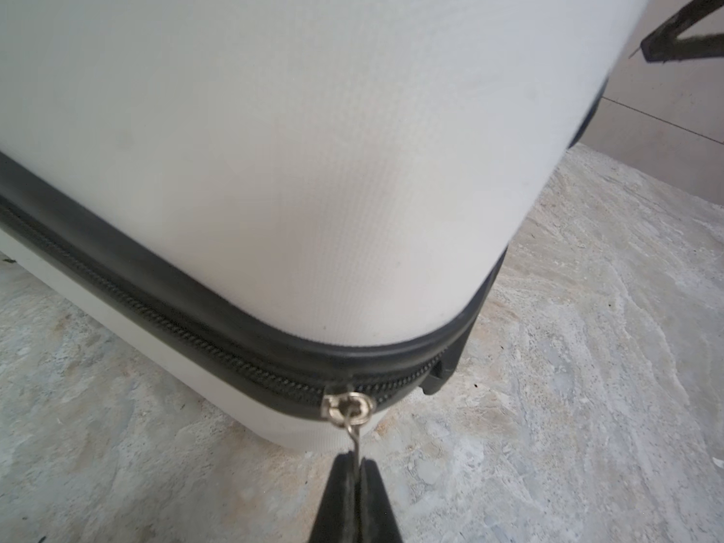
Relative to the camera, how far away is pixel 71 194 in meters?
0.082

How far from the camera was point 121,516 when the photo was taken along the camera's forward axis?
0.141 meters

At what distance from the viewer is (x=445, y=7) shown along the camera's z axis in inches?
1.79

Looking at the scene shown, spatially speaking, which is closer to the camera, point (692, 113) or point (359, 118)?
point (359, 118)

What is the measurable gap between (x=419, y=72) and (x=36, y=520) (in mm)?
218

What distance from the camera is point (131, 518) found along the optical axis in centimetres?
14.2

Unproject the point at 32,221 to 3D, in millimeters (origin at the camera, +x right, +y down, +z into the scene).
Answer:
(-95, -14, 91)

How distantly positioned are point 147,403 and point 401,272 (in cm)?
18.0

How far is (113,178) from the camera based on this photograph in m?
0.072

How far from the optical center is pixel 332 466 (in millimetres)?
79

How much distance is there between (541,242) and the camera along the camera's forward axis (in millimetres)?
335

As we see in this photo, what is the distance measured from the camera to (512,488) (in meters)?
0.178

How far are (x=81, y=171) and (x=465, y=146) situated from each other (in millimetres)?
87

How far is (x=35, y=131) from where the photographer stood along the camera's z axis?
76 millimetres

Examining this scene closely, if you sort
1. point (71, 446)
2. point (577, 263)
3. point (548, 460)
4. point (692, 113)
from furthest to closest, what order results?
point (692, 113), point (577, 263), point (548, 460), point (71, 446)

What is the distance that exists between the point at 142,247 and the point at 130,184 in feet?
0.054

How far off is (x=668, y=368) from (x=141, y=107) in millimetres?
349

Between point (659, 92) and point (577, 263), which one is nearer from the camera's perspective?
point (577, 263)

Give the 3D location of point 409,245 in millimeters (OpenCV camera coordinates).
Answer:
(9, -5, 64)

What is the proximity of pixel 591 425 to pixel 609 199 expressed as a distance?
12.42 inches

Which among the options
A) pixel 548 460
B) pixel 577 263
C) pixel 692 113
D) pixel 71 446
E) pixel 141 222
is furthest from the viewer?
pixel 692 113

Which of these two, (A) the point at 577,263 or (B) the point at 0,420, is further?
(A) the point at 577,263

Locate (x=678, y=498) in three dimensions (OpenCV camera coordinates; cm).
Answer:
(18.2, 12.2, 19.1)
